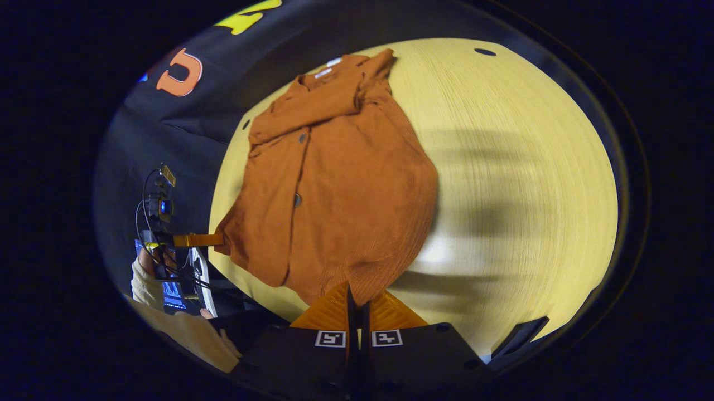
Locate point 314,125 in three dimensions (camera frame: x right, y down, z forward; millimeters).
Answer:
(-83, -175, 306)

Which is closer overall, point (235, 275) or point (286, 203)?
point (286, 203)

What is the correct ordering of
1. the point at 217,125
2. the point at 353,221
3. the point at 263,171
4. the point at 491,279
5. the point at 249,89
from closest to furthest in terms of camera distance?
the point at 491,279
the point at 353,221
the point at 263,171
the point at 249,89
the point at 217,125

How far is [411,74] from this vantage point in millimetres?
244

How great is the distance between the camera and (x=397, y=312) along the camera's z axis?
0.087 m

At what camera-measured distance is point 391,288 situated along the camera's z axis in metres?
0.194

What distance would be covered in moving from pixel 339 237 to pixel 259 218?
204 millimetres

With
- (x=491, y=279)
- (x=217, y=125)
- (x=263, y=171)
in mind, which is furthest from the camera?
(x=217, y=125)

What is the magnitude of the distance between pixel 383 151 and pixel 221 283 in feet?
4.002

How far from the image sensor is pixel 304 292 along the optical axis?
0.778ft

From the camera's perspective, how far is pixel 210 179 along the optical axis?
30.19 inches

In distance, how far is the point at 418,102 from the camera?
0.227m

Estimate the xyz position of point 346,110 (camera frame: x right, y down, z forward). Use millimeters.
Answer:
(-19, -179, 261)

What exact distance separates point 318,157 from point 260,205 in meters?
0.174

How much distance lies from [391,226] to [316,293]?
0.156 meters

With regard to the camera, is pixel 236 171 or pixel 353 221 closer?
pixel 353 221

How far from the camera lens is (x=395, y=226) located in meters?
0.199

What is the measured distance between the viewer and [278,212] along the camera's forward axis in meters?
0.294

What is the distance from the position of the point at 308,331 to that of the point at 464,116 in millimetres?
299

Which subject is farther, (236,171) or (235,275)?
(236,171)

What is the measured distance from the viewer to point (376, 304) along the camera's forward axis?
10.1 cm

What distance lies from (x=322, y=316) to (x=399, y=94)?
34.5 centimetres

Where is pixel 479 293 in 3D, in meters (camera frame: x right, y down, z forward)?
(0.135, 0.112, 0.141)
